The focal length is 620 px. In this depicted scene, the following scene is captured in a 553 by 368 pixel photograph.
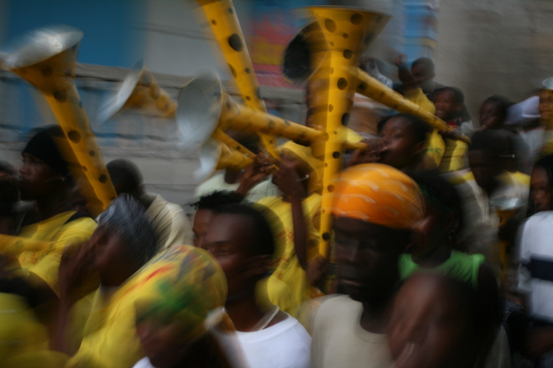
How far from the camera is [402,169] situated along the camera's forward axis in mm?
3406

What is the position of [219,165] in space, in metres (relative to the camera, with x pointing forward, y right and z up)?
(3.53, -0.32, 0.10)

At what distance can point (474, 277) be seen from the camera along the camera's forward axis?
195cm

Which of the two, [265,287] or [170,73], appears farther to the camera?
[170,73]

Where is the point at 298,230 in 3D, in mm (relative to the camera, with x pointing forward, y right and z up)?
(3092, 109, -232)

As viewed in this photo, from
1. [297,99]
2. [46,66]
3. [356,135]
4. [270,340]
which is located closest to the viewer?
[270,340]

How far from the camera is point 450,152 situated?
4406 mm

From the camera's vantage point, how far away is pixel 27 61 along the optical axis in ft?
9.59

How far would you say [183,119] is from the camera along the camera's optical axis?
288 centimetres

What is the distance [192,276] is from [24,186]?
1926 mm

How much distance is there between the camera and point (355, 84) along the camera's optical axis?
302 cm

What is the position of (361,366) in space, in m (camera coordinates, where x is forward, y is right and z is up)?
(1.77, 0.24, -0.52)

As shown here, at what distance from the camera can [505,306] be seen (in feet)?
8.87

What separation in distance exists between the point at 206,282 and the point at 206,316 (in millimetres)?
89

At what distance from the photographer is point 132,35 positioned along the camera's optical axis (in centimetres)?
689

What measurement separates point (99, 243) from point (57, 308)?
15.2 inches

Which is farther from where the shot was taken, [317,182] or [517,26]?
[517,26]

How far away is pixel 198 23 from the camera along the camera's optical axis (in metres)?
7.22

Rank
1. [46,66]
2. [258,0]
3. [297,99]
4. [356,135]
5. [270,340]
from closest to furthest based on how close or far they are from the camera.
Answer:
1. [270,340]
2. [46,66]
3. [356,135]
4. [297,99]
5. [258,0]

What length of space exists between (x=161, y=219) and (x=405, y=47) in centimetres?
567

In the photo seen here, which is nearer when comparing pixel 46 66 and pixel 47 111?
pixel 46 66

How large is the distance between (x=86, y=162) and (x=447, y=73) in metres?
6.15

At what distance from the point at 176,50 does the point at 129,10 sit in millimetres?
655
